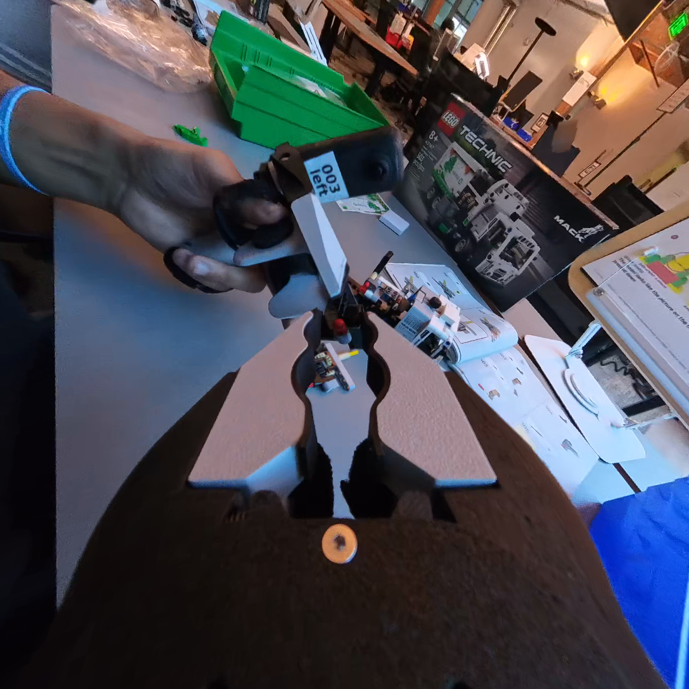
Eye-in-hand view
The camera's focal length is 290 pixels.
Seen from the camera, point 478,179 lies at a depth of 20in.
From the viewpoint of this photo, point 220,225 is 7in away.
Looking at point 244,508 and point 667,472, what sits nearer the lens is point 244,508.
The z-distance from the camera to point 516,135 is 164in.
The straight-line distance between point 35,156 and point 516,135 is 221in.
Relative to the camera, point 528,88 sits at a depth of 149in.
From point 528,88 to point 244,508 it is 220in.
